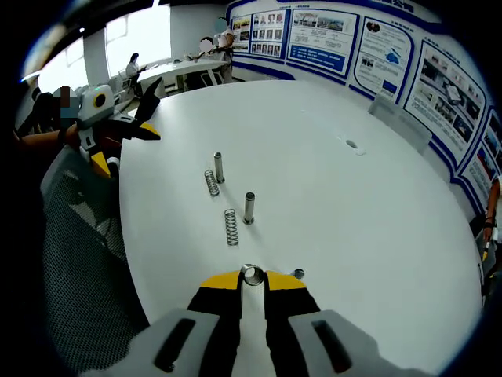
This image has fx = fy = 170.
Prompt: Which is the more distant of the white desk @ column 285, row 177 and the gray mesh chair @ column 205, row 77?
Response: It would be the gray mesh chair.

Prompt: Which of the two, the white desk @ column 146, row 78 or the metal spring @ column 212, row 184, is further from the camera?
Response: The white desk lies farther out.

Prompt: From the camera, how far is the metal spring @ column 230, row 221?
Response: It's roughly 23.9 cm from the lens.

